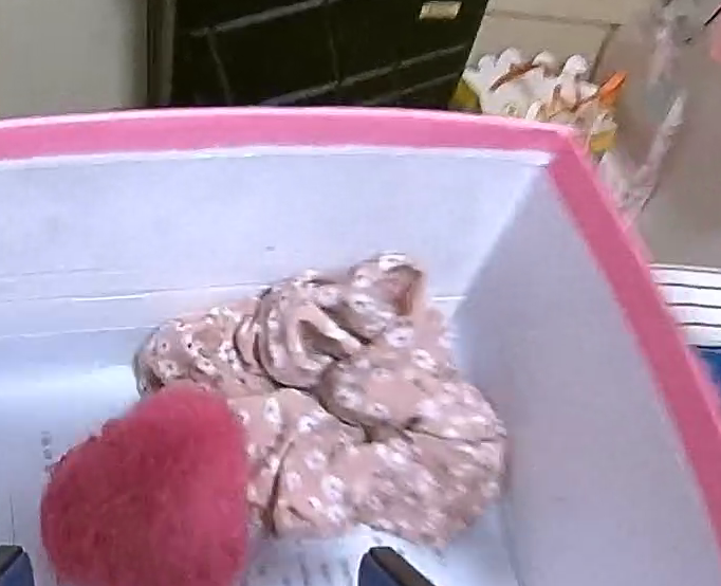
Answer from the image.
- closer one (the spot at (x=661, y=11), the pink box seen at (x=695, y=381)): The pink box seen at (x=695, y=381).
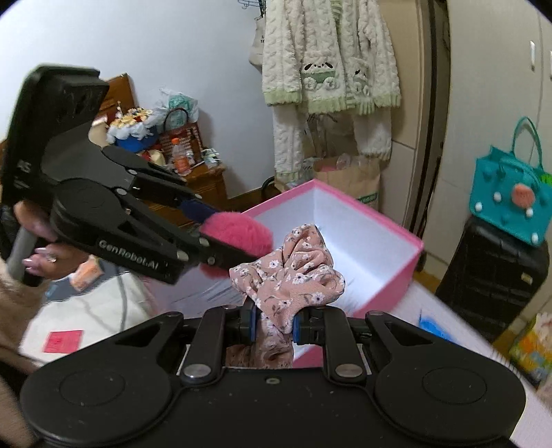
- closer one (the striped table seen at (x=445, y=321), the bunched floral cloth seen at (x=293, y=272)): The bunched floral cloth.
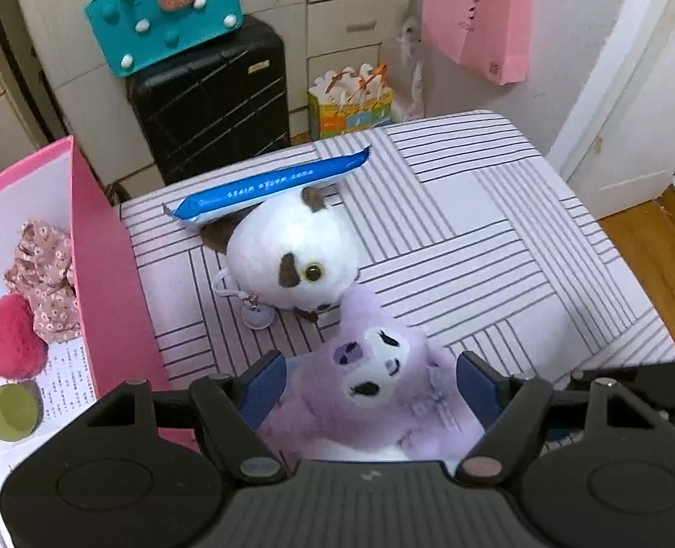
- closer one (the pink bag seen at (x=480, y=23), the teal bag seen at (x=166, y=12)): The teal bag.
